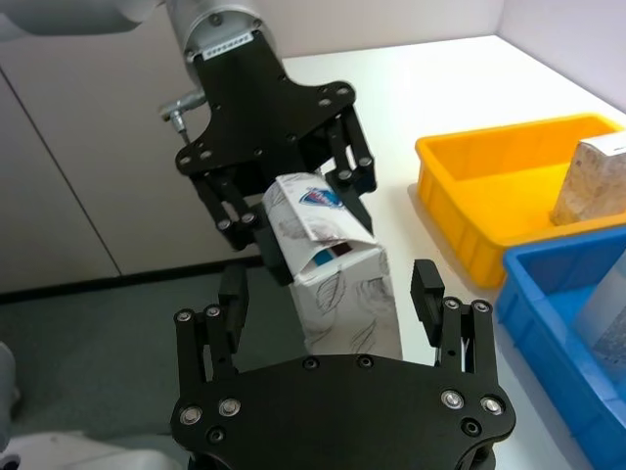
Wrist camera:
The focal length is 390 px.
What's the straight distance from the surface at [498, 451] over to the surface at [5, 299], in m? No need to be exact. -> 1.60 metres
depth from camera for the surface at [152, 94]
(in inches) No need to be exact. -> 35 inches
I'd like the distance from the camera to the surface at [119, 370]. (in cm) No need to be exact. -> 113 centimetres
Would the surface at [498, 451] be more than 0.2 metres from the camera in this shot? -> Yes
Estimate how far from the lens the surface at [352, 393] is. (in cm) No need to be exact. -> 11 centimetres
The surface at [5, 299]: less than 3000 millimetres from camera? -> Yes
